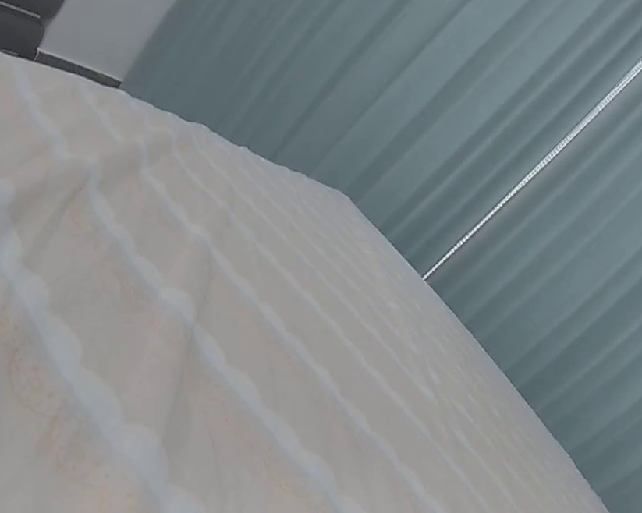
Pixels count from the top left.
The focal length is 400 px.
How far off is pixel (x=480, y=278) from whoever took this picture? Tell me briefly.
Approximately 50 inches.
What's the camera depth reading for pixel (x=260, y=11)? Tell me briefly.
62 inches.
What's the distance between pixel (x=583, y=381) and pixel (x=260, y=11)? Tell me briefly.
72 inches or so.
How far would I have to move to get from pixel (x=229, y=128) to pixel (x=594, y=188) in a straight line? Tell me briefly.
About 53 inches, straight-line.
